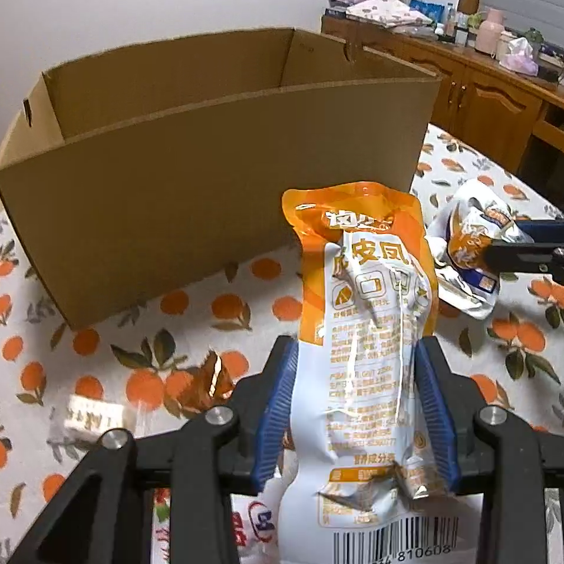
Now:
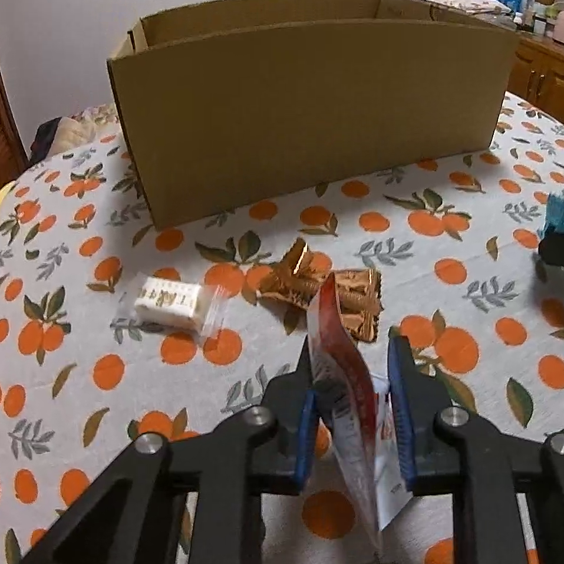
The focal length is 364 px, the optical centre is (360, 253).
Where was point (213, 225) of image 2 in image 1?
[126, 323]
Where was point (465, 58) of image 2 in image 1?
[380, 115]
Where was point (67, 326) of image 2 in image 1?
[7, 441]
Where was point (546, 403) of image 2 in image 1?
hidden
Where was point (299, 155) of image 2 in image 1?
[204, 243]
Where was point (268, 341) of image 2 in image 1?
hidden
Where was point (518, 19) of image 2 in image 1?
[439, 30]
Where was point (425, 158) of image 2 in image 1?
hidden
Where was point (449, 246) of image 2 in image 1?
hidden
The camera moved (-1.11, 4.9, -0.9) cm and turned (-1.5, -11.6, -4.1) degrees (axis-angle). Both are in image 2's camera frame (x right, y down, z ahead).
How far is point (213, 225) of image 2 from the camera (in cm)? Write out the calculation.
Match in image 1: (126, 323)
Lens distortion: too large to triangulate
Estimated depth: about 23.0 cm
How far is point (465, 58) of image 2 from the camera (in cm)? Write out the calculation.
Match in image 1: (380, 115)
Lens distortion: too large to triangulate
Estimated depth: about 24.2 cm
